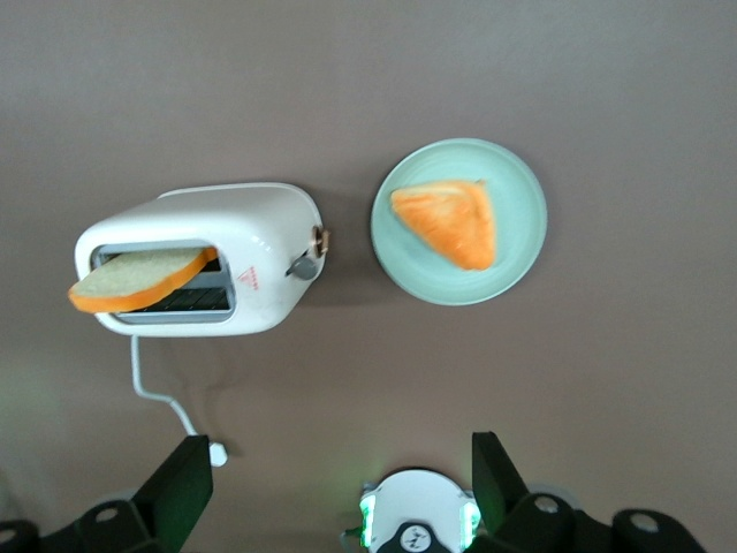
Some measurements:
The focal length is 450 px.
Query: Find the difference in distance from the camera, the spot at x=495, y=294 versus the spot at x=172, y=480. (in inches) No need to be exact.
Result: around 17 inches
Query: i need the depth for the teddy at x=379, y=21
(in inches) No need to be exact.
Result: I can't tell, because I don't see any teddy.
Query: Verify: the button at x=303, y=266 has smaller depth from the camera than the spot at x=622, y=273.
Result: yes
